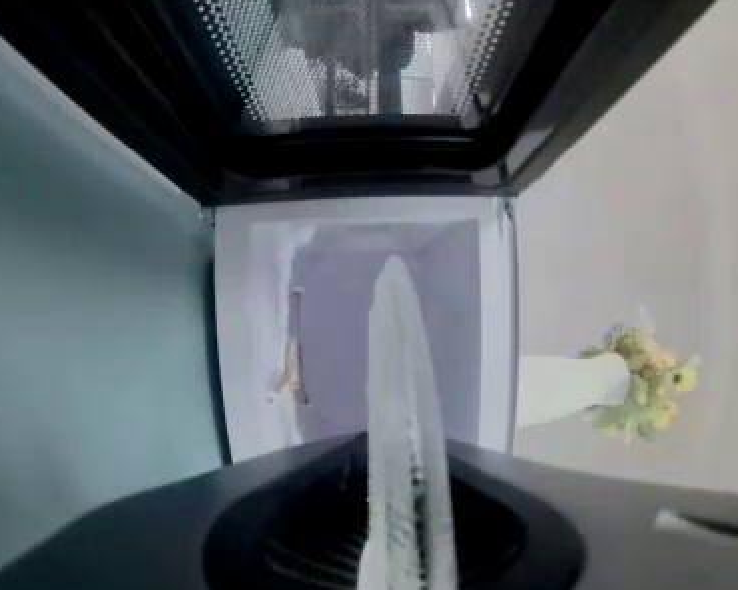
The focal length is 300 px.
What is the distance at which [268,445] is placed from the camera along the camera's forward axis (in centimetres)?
22.7

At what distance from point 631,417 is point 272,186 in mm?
529

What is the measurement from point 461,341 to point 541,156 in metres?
0.167

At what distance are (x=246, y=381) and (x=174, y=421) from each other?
6.1 cm

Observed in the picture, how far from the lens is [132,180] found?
138 mm

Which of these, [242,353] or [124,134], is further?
[242,353]

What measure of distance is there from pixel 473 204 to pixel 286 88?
15.5 cm

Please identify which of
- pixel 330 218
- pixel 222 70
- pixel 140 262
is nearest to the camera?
pixel 222 70

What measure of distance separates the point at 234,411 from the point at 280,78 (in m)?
0.229

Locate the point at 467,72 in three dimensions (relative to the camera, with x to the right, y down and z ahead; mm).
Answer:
(44, -99, 112)

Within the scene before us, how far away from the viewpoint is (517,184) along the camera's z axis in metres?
0.182

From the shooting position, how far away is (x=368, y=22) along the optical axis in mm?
89

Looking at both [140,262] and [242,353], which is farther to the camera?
[242,353]

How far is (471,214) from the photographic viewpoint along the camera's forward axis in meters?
0.219

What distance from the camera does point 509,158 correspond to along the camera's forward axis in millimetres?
151

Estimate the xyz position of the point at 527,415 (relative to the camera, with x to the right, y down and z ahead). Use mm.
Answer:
(199, 153, 336)

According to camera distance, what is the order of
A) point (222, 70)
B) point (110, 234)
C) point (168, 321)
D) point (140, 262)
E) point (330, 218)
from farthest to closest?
point (330, 218)
point (168, 321)
point (140, 262)
point (110, 234)
point (222, 70)

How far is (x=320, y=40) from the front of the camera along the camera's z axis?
97mm

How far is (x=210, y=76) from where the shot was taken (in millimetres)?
105

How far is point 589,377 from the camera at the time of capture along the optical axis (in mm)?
337

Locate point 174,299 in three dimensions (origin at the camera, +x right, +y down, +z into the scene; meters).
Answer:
(-0.132, 0.004, 0.184)

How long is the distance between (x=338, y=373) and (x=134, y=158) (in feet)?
1.203

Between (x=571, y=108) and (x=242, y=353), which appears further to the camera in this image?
(x=242, y=353)
